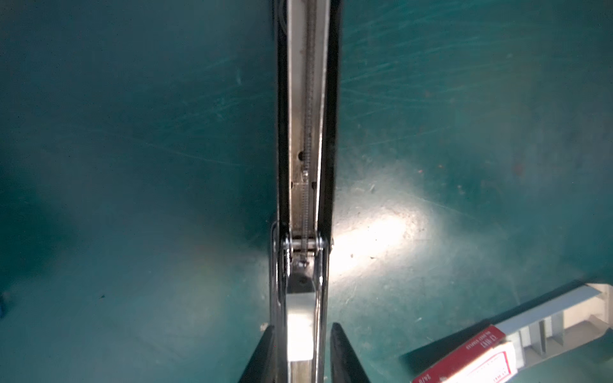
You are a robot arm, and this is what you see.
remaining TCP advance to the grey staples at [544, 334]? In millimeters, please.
Along where the gripper points, the separation between its tips and the grey staples at [544, 334] is 32 mm.
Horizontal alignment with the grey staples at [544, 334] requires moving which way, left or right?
With the gripper as reference, the grey staples at [544, 334] sits to the right.
